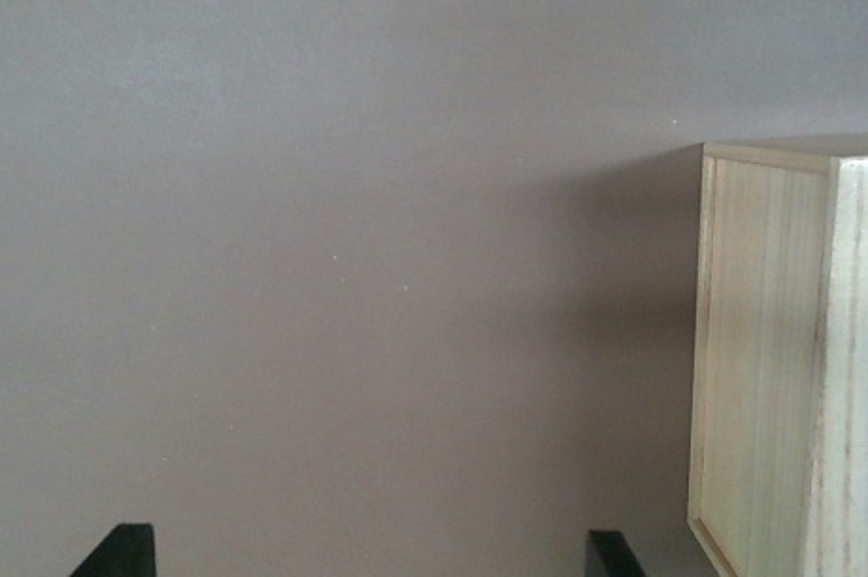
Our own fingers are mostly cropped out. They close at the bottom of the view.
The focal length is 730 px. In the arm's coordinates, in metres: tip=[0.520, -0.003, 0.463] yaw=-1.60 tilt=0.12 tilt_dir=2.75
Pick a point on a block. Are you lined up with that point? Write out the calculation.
Block: at (853, 485)
Spot straight below the gripper: (427, 260)
Gap right in the picture ~ 0.257 m
Gap up in the picture ~ -0.109 m
Picture right, in the arm's axes = (cos(yaw), sin(yaw)) = (cos(-1.60), sin(-1.60)) = (-0.029, -1.000)
Picture up, in the arm's axes = (-sin(yaw), cos(yaw)) = (1.000, -0.029)
Move = gap right * picture right + gap up * picture up = 0.257 * (-0.029, -1.000) + (-0.109) * (1.000, -0.029) = (-0.116, -0.254) m
New position = tip + move = (0.520, -0.003) + (-0.116, -0.254) = (0.404, -0.257) m
Distance to move = sqrt((-0.116)**2 + (-0.254)**2) = 0.279 m
Lined up (within 0.02 m)? 0.279 >= 0.02, so no
